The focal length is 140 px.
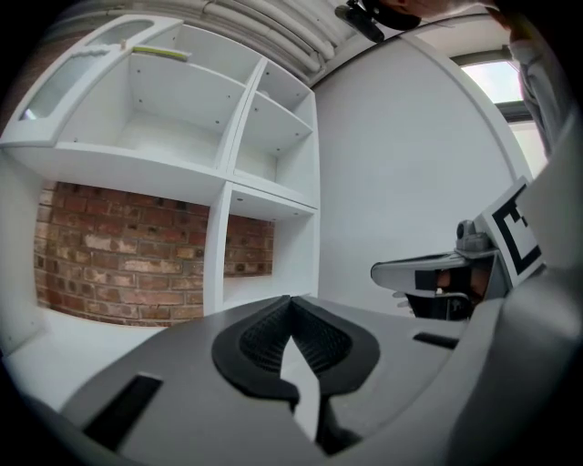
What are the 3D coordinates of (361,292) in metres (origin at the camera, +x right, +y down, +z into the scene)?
(0.346, 0.314, 0.607)

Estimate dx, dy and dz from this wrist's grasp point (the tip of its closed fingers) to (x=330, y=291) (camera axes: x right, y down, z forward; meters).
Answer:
(0.216, 0.307, 0.632)

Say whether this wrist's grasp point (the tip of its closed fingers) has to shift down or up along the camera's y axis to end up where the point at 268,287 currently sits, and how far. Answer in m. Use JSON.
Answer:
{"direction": "down", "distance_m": 0.136}

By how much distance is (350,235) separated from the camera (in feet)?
2.290

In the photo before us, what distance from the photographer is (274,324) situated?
3.19 inches

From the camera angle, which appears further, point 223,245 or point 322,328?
point 223,245

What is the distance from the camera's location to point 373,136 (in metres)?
0.623

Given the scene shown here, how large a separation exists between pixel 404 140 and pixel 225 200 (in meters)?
0.830

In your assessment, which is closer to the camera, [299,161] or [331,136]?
[299,161]

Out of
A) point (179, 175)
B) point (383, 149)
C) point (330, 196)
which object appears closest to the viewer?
point (179, 175)

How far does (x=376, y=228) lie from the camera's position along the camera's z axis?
0.595m

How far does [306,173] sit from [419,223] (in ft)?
1.679

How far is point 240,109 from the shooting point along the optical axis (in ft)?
0.922

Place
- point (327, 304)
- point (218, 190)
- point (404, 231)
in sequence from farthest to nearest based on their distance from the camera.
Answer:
point (404, 231)
point (218, 190)
point (327, 304)

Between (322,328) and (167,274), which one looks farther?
(167,274)

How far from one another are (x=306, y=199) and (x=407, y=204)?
18.56 inches

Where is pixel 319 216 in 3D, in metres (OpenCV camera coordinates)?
(0.090, -0.045, 0.441)

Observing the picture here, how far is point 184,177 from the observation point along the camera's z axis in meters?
0.244

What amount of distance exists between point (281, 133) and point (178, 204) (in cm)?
50.2

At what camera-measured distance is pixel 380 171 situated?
0.597 meters

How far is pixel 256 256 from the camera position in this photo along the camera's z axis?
2.076ft

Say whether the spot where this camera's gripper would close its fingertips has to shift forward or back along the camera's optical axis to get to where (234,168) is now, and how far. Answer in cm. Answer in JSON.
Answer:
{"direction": "forward", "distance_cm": 16.3}

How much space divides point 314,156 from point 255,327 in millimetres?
527

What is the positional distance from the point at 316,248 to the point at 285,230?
0.159 metres

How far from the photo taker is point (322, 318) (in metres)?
0.072

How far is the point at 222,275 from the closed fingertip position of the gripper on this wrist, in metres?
0.199

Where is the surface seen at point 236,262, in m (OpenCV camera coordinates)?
(-0.242, 0.144, 0.568)
